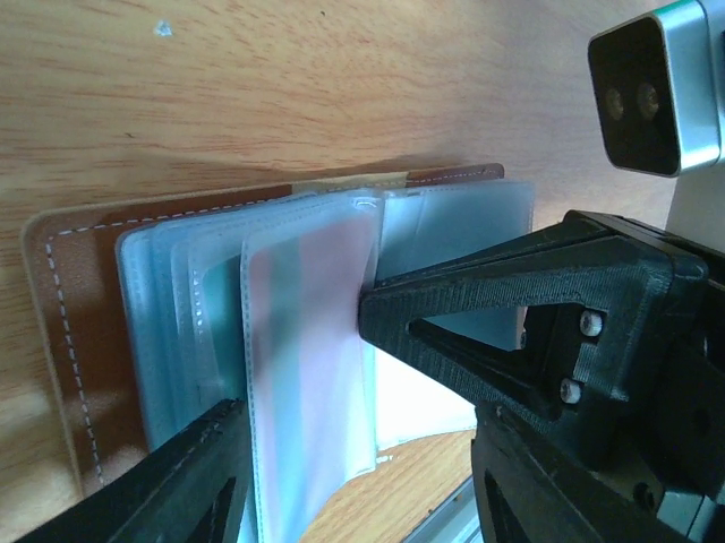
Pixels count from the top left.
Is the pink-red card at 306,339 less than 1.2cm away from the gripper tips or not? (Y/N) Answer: N
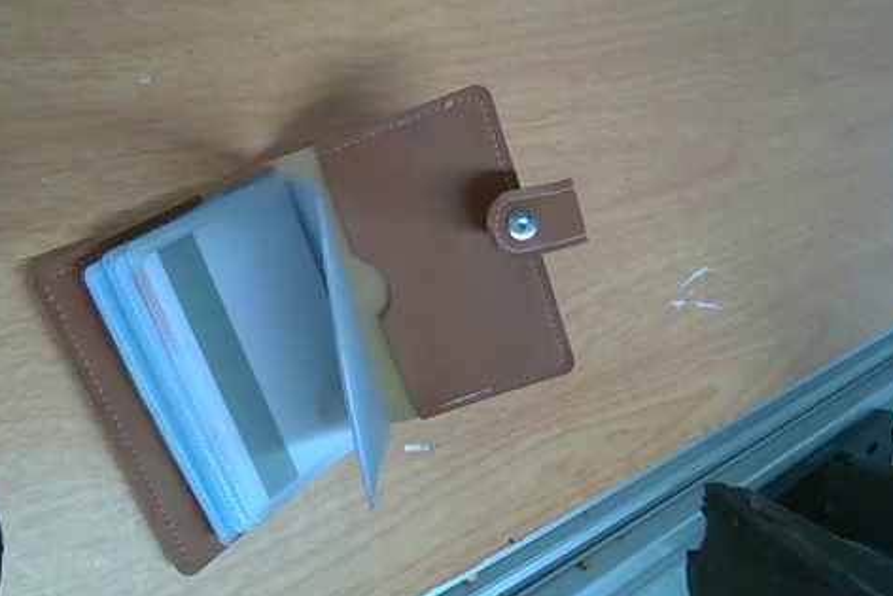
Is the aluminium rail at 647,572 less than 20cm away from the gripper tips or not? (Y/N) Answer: N
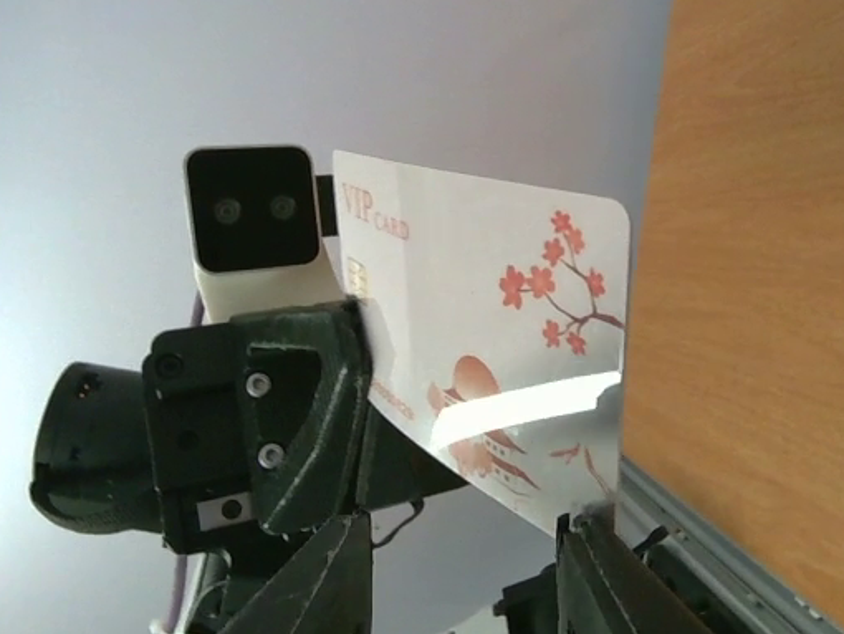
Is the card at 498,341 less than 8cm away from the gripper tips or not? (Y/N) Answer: Y
